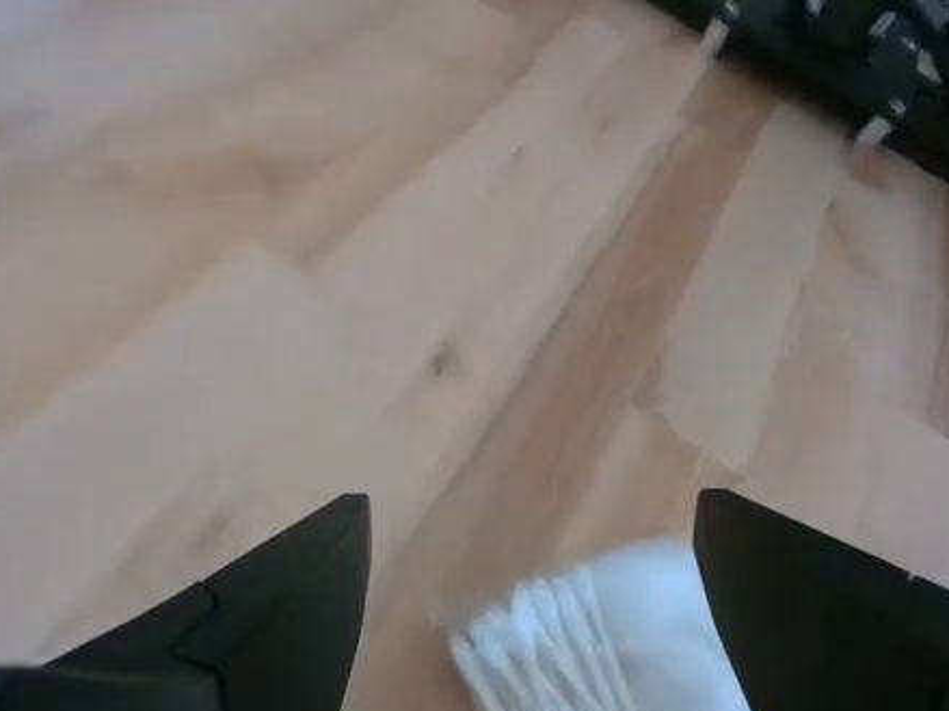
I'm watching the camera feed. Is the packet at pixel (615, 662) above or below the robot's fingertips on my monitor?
Below

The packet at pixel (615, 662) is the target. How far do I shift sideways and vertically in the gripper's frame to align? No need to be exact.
Right: 0.02 m / down: 0.06 m

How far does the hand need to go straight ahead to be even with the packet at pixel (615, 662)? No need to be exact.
0.04 m

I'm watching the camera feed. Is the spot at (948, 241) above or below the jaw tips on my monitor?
Above

